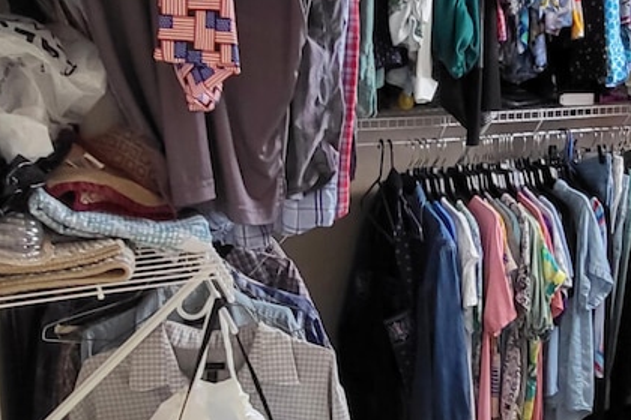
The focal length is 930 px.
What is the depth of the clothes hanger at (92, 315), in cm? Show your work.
Endpoints: (41, 327), (139, 306)
Physical size ~ 17.3 cm
Size in the image = sqrt((139 - 41)**2 + (327 - 306)**2) = 100 px
Depth = focal length * physical size / size in the image = 930 * 17.3 / 100 = 160.9 cm
